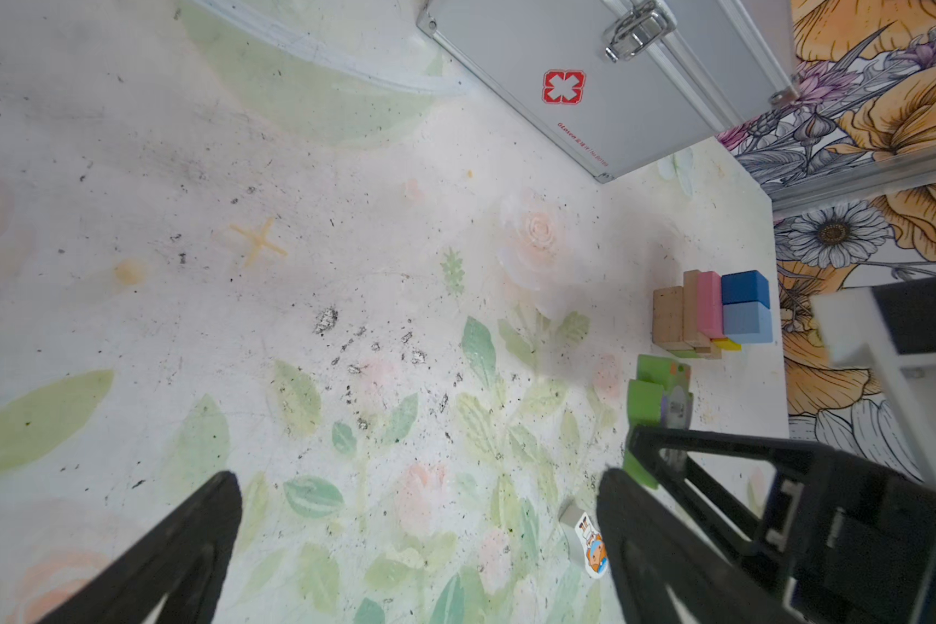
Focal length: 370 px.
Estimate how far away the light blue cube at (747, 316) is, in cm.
34.3
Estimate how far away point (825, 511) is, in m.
0.145
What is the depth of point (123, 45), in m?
0.200
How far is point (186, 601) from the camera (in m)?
0.079
